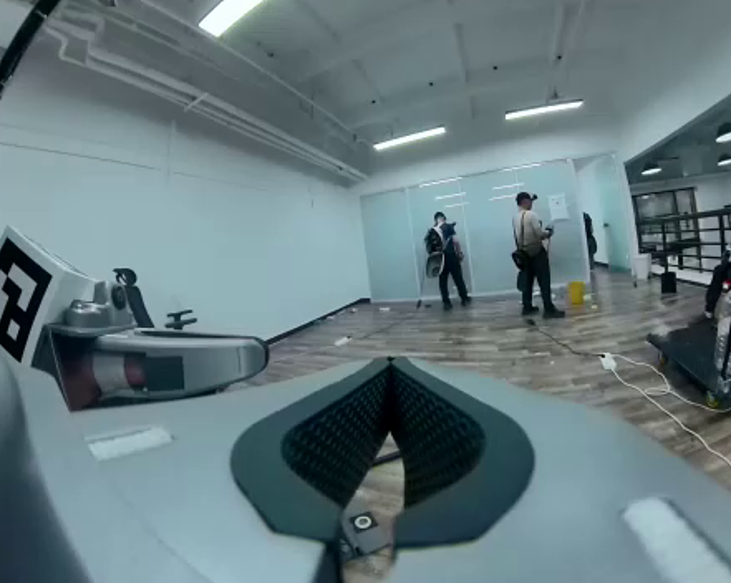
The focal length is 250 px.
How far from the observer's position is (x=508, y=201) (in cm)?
407.8

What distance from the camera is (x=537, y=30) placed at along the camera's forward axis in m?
1.71

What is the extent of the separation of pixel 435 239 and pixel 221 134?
11.668ft

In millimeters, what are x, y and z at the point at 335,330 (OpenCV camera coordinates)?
(-454, 596, 3896)

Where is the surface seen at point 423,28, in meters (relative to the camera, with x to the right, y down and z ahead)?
(0.625, -3.063, 1.901)

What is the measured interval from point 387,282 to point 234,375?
17.698 feet

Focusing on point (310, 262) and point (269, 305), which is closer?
point (269, 305)

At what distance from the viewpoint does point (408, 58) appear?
2.58 meters

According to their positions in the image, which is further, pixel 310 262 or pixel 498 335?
pixel 310 262

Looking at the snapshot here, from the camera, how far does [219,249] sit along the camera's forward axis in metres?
2.80

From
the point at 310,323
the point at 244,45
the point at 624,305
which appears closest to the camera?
the point at 244,45

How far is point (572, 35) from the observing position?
1.56 m

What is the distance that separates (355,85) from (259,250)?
3008mm

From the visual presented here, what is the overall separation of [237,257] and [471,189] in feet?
13.84

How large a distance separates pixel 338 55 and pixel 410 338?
3.81 meters

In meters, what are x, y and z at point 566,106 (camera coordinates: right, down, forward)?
(2.919, -2.552, 2.309)

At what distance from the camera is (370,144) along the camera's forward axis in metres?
4.34

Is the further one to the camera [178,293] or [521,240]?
[521,240]

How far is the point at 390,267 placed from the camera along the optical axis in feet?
17.74

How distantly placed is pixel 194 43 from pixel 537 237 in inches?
173.33

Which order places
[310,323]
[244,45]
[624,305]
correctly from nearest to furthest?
[244,45], [624,305], [310,323]

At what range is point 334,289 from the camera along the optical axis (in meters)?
4.83

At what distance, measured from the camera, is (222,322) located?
285.2cm
